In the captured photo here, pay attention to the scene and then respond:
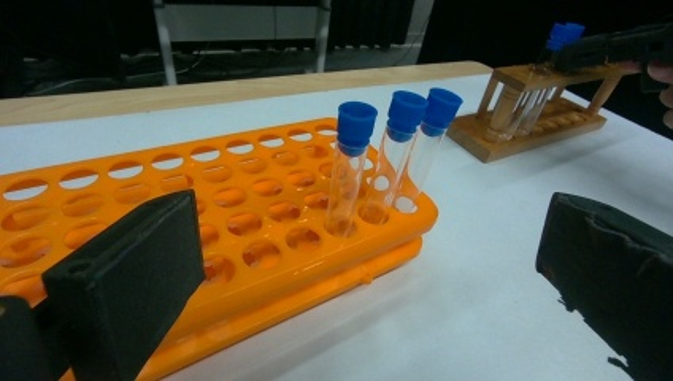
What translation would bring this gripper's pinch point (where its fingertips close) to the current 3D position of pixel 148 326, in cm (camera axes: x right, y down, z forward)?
(-4.7, 2.0, -4.5)

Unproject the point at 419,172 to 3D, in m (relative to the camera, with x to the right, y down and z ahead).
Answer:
(0.045, -0.010, 0.185)

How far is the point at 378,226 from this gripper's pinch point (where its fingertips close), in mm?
78

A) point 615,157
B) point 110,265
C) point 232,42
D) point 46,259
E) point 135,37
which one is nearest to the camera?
point 110,265

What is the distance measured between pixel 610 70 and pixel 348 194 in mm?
393

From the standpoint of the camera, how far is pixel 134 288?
0.206ft

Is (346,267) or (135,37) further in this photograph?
(135,37)

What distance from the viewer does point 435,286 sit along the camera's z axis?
22.2 centimetres

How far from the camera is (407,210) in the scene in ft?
0.658

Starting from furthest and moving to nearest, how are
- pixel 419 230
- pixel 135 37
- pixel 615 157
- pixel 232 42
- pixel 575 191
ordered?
pixel 232 42 > pixel 135 37 > pixel 615 157 > pixel 575 191 > pixel 419 230

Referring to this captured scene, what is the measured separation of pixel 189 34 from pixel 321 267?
1.667 metres

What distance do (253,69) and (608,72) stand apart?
1.843 meters

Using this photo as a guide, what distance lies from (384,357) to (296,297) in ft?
0.189

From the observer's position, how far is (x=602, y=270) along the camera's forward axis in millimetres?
68

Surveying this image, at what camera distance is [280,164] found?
22.5 centimetres

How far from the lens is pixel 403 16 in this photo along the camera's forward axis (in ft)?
8.256

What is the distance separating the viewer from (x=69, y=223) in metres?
0.162

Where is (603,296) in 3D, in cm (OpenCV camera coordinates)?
(5.4, 2.1, 6.8)

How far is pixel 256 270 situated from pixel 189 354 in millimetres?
47

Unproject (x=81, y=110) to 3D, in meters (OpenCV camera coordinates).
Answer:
(-0.263, -0.083, 0.354)

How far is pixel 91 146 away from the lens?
0.282m

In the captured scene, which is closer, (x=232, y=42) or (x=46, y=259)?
(x=46, y=259)

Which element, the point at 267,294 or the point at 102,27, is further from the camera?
the point at 102,27

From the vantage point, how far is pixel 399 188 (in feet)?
0.618

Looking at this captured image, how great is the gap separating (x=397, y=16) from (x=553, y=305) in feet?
8.696

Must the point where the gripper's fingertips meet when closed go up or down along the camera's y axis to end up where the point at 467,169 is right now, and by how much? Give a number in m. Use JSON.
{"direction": "up", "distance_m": 0.028}

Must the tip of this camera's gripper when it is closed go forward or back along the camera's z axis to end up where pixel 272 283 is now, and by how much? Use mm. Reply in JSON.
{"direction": "forward", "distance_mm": 43}
